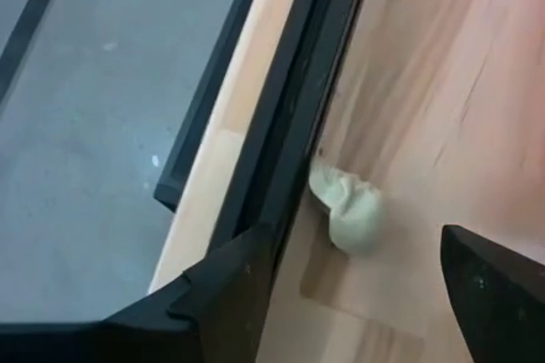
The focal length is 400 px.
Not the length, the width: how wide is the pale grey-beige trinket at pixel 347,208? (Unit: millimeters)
Around 19 millimeters across.
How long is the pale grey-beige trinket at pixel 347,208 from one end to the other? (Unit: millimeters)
It's 29 millimeters long.
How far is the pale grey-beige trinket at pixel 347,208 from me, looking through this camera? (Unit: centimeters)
Maybe 12.6 centimeters.
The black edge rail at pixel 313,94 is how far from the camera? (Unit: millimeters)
It's 128 millimeters away.
